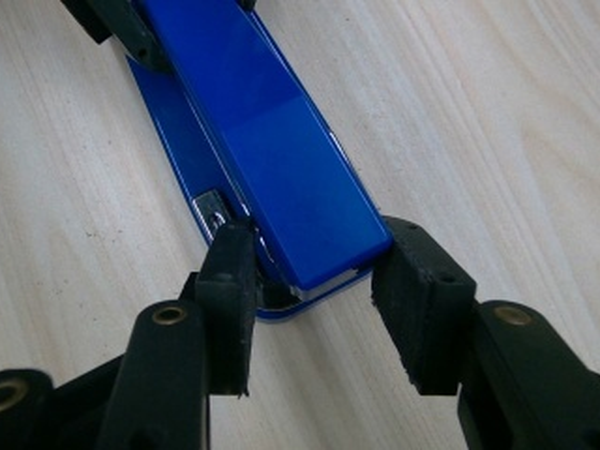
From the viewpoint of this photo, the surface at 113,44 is 0.154 metres away.
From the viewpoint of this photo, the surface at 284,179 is 0.084 metres away.
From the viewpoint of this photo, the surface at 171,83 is 0.142 metres away.
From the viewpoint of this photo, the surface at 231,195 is 0.127 metres away.
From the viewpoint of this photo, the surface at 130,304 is 0.141 metres away.
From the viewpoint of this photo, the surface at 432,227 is 0.152 metres away.
